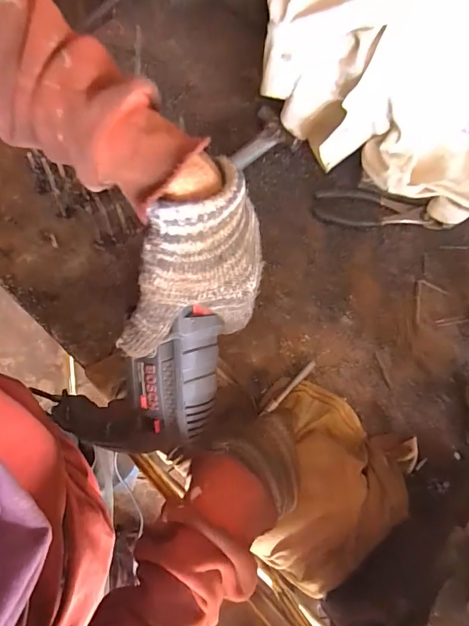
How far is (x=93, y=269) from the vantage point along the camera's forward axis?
0.526 m

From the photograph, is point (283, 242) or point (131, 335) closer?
point (131, 335)

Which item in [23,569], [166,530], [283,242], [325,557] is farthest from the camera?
[283,242]

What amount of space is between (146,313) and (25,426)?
125 millimetres

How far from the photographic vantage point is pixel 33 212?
1.757 ft

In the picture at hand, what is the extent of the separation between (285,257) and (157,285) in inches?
11.48

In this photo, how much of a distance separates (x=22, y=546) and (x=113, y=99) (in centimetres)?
26.6

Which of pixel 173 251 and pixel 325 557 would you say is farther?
pixel 325 557

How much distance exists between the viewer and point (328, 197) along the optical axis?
0.579 meters

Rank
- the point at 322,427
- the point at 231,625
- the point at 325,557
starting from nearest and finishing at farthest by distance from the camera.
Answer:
the point at 325,557
the point at 322,427
the point at 231,625

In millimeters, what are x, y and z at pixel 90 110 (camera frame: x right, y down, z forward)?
(-82, -114, 242)

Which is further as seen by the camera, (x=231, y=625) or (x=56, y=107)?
(x=231, y=625)

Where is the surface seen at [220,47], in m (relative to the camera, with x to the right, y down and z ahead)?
(-0.021, -0.378, 0.622)

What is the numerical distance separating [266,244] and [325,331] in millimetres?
140

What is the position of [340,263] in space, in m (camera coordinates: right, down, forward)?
(0.140, -0.062, 0.557)

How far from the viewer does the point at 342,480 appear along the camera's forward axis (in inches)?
15.68

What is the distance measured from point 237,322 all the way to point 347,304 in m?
0.236

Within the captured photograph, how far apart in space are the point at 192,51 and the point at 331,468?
0.602m

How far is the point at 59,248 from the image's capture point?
0.528 meters

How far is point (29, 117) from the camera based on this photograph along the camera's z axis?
0.824 ft

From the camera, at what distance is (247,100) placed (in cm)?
62.8

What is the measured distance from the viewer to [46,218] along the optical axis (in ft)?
1.760

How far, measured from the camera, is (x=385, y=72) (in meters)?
0.477
